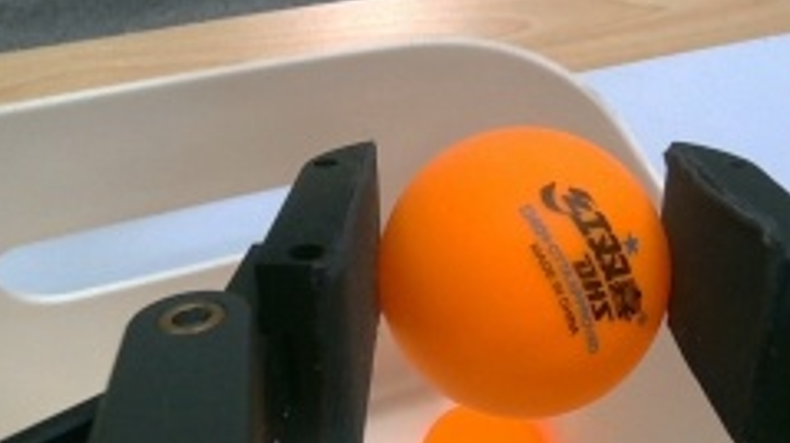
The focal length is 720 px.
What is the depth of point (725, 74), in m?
0.365
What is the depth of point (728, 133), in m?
0.343
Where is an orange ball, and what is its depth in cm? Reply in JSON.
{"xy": [527, 295], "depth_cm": 9.8}
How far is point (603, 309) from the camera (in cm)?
10.0
